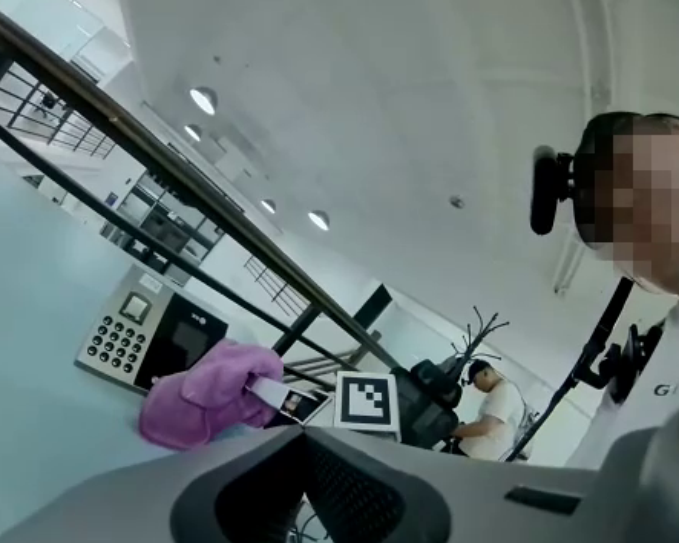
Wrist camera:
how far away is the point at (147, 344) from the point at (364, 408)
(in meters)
0.239 m.
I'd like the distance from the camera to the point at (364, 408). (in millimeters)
205 mm.
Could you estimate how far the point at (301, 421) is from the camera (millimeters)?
212 mm.
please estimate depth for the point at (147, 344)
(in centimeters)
18.9 cm.
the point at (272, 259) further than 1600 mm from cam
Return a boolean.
False
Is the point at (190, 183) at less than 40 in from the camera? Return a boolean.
True
